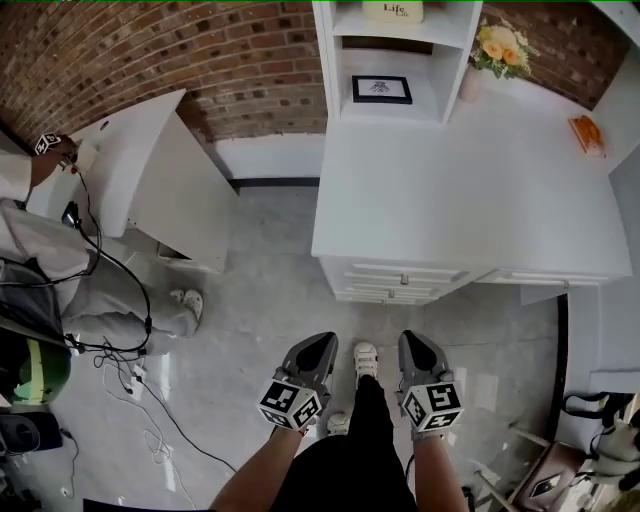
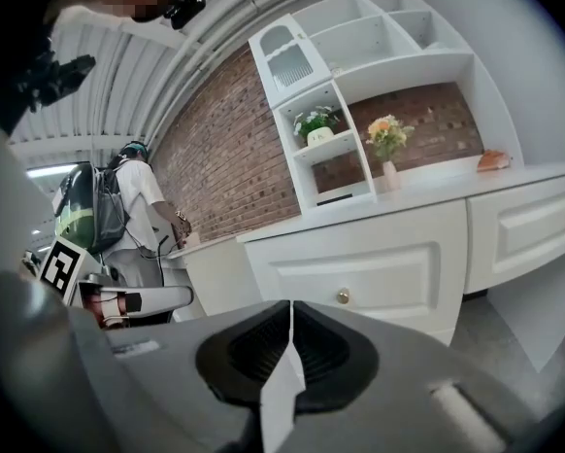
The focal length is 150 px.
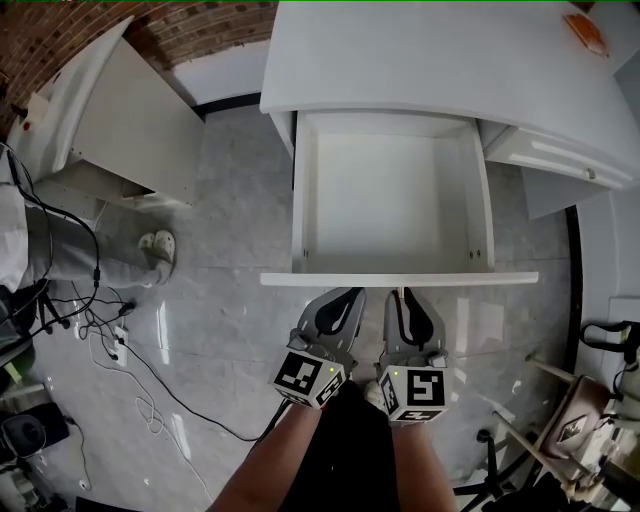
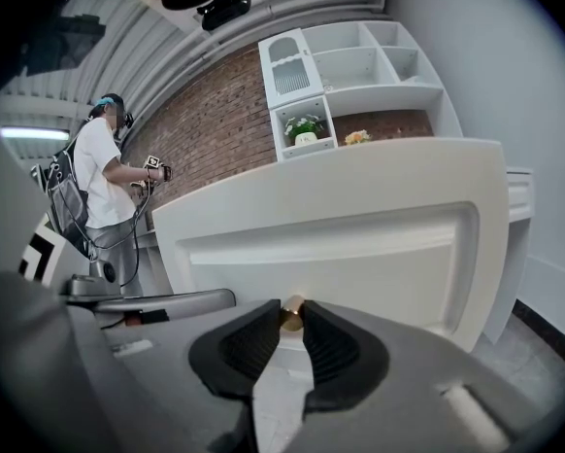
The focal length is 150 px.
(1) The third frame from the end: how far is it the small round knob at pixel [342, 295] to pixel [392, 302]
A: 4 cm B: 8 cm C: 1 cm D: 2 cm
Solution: B
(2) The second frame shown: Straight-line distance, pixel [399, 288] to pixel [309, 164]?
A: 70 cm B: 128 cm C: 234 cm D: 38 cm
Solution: A
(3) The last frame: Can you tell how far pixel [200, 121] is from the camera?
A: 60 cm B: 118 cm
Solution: B
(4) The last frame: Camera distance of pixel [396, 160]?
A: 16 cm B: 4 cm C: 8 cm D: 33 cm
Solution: C
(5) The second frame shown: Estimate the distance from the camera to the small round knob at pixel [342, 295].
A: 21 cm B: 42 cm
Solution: A
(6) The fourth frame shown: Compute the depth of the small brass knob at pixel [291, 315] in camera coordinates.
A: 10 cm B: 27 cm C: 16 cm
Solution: A
